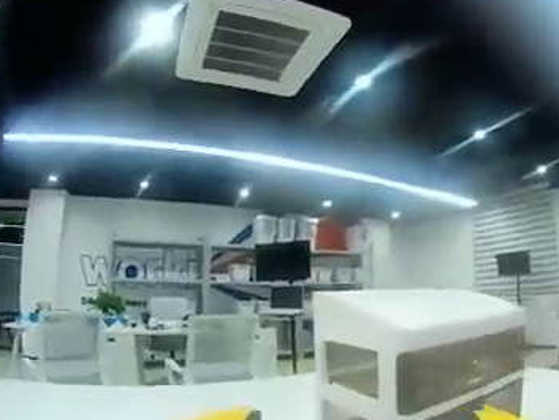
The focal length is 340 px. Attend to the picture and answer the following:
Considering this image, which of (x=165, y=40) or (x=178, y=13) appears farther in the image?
(x=165, y=40)

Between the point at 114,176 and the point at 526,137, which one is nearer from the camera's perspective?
the point at 526,137

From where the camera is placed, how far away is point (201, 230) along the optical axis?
16.970 ft

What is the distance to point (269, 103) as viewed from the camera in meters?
3.077

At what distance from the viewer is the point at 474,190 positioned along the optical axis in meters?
4.811

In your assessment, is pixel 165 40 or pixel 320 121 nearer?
pixel 165 40

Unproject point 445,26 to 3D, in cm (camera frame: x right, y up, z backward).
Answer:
(106.0, 135.8, -190.0)

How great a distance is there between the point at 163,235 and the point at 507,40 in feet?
16.028

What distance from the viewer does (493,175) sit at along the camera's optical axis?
4.195 metres

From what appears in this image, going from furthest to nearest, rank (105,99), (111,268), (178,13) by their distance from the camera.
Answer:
(111,268)
(105,99)
(178,13)

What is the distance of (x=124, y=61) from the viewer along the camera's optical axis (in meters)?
2.371

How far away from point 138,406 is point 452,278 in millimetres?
5682

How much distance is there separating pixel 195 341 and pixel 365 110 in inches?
99.84

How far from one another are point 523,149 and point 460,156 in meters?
0.871

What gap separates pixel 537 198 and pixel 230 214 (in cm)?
487.4

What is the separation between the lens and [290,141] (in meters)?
3.778

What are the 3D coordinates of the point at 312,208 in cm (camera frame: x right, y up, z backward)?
(55.1, 2.5, -555.2)

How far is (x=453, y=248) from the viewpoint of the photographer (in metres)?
5.229

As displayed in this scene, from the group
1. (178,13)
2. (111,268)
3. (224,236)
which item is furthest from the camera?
(224,236)

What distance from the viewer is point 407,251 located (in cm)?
611.8

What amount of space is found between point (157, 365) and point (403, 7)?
3.046 meters

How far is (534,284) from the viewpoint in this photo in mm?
3760

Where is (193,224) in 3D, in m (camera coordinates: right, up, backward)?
(-1.358, -0.193, -5.160)
